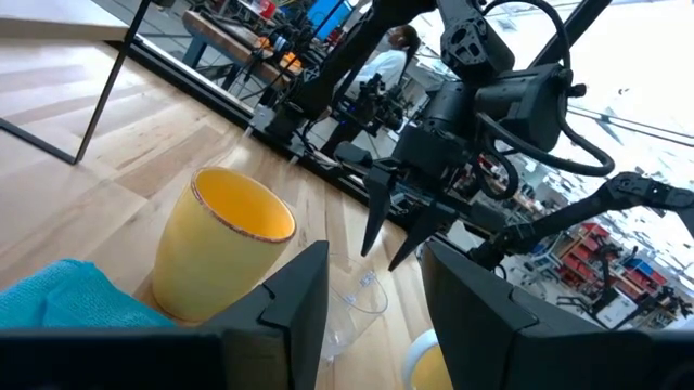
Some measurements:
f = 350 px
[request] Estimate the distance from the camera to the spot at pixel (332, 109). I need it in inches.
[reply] 29.7
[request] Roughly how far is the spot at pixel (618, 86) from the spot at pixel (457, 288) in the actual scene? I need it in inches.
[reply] 196.2
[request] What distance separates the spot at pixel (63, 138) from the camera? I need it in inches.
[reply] 14.3
